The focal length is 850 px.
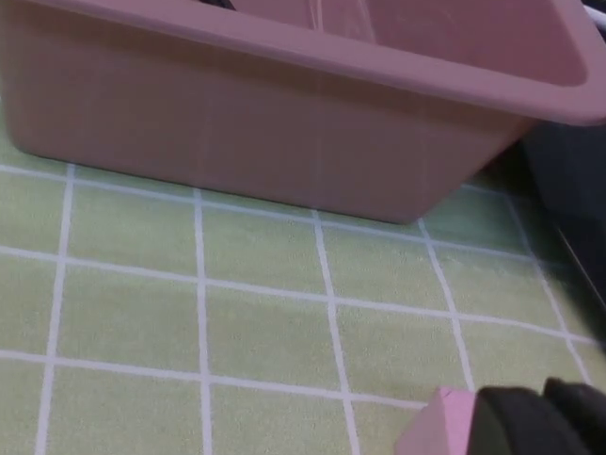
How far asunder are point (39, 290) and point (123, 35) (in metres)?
0.083

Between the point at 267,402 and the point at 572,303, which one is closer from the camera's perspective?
the point at 267,402

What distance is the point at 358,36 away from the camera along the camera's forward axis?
444 millimetres

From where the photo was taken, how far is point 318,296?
0.301 meters

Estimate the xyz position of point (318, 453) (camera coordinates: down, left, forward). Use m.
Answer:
(0.068, -0.005, 0.256)

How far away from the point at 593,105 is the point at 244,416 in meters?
0.145

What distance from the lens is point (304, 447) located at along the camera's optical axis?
0.838 feet

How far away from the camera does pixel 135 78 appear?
0.846 ft

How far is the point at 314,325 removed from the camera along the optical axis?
29.2cm

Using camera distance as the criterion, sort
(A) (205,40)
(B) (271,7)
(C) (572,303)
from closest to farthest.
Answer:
(A) (205,40) < (C) (572,303) < (B) (271,7)

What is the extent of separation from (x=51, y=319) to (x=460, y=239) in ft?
0.566

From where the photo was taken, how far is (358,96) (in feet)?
0.879

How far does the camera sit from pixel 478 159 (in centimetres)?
30.0

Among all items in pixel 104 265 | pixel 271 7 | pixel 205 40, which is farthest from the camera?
pixel 271 7

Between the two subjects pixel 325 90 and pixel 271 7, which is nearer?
pixel 325 90

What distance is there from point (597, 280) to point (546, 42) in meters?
0.091

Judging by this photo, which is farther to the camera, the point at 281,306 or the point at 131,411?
the point at 281,306

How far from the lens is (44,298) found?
25.8 cm

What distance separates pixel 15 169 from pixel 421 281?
0.507 feet

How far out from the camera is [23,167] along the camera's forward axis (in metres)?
0.293

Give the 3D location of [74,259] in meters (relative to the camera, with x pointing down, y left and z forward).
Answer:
(0.010, 0.075, 0.272)

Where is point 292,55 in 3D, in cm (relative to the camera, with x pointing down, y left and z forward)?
(-4.9, 0.3, 24.5)

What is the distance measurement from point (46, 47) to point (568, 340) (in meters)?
0.216
